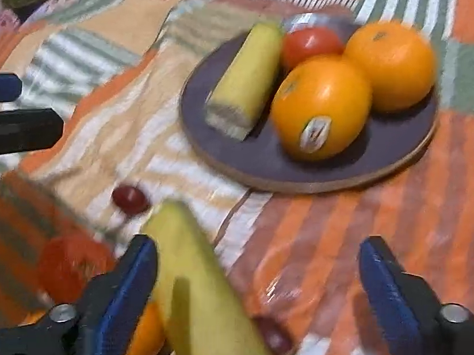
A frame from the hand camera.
**Question:** If the robot grabbed at the view's centre and missed the orange located at (322, 104), which way should the next attempt move, right or left?
**Answer:** right

**Question:** If we cropped this photo down to only its right half, would the part of the dark round plate located at (389, 143) still be in it?
**Answer:** yes

**Question:** To crop the tomato located at (302, 45) out of the photo while keeping the orange located at (322, 104), which edge should you trim from: top or bottom?
**Answer:** top

